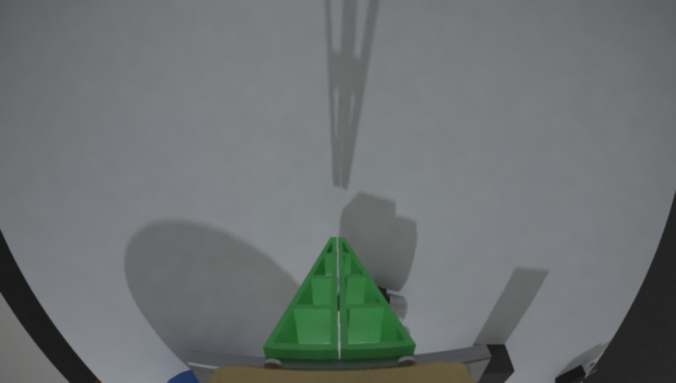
> Is the point at column 273, row 284 positioned to the left or right of the gripper in this frame?
left
> Say whether the arm needs to shift left or right to align with the plug at pixel column 576, row 374.
right
> vertical distance from gripper axis to the point at column 273, row 284 (gripper frame) (cm)? Use signs: + is up.
-3.9
